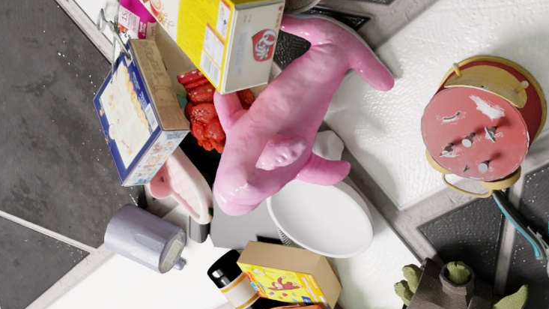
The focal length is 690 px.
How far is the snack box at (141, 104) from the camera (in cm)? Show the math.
Opposite edges: (119, 53), (160, 169)
Real span ≈ 16.3 cm
Span in pixels = sqrt((160 - 119)^2 + (169 - 53)^2) = 123 px
Depth = focal length * real span / span in pixels = 690 * 16.3 / 123 = 91.4 cm
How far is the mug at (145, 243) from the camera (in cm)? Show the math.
Opposite edges: (106, 227), (185, 264)
Real span ≈ 14.4 cm
Span in pixels = sqrt((185 - 106)^2 + (264 - 227)^2) = 87 px
Depth = focal length * real span / span in pixels = 690 * 14.4 / 87 = 114.2 cm
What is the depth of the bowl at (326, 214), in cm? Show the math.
Opposite edges: (271, 218), (371, 218)
Real span ≈ 13.1 cm
Span in pixels = 371 - 271 = 100 px
Depth = focal length * real span / span in pixels = 690 * 13.1 / 100 = 90.4 cm
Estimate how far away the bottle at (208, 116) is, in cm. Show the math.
Opposite edges: (176, 77), (251, 104)
Real span ≈ 10.1 cm
Span in pixels = sqrt((251 - 176)^2 + (104 - 77)^2) = 80 px
Depth = focal length * real span / span in pixels = 690 * 10.1 / 80 = 87.1 cm
